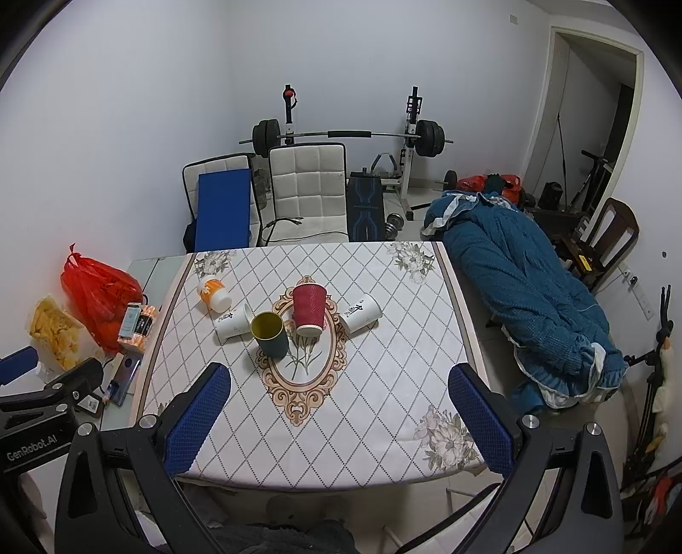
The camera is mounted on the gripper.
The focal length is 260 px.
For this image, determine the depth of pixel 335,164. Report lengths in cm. 127.8
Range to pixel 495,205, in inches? 64.2
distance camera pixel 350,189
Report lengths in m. 2.119
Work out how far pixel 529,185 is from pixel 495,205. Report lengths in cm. 152.0
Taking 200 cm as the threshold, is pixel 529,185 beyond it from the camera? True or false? true
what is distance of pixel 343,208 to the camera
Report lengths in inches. 57.3
